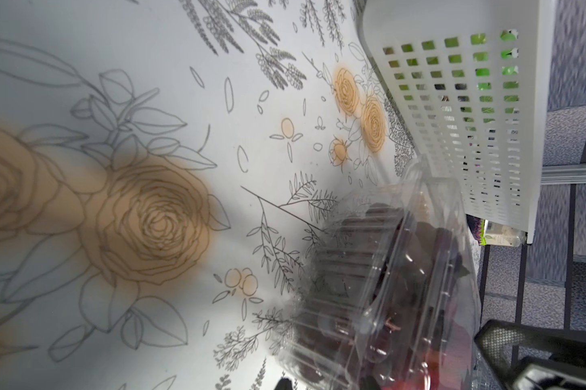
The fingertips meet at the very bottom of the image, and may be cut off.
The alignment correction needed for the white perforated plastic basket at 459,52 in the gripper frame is 77 mm right and 105 mm up.
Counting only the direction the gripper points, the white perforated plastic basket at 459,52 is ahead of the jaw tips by 118 mm.
